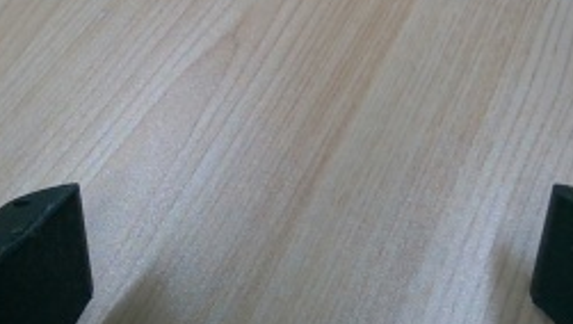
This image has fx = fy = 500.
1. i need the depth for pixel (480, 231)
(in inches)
around 4.3in
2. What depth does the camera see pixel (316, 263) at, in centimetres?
around 10.7cm
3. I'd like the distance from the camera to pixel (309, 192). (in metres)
around 0.115m
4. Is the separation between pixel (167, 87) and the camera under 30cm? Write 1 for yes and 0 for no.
1
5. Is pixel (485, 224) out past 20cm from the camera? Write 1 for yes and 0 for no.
0
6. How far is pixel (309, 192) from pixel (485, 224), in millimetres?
around 40mm
